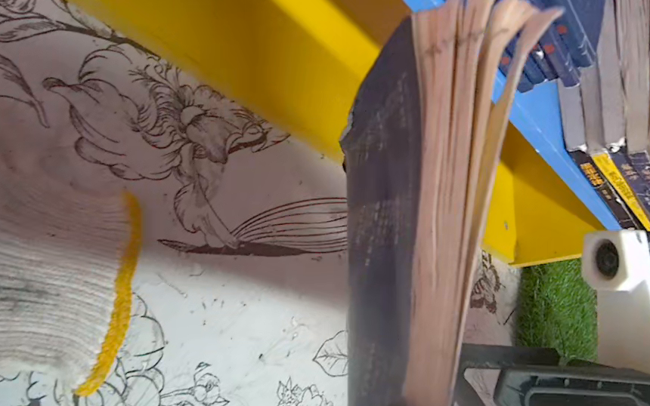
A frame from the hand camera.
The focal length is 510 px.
Need depth of pixel (484, 166) from the camera. (Unit: centimetres) Tell me briefly.
=> Its depth is about 8.6cm.
Please tell me the depth of pixel (129, 377) as seen from the camera. (Unit: centimetres) Tell me briefly.
=> It's about 25.0cm away.
Along the viewing direction, how far away is pixel (594, 192)? (Unit: centimetres) Tell me briefly.
=> Close to 39.7cm.
does pixel (605, 209) sit further than 30cm away from the lens
Yes or no?
=> Yes
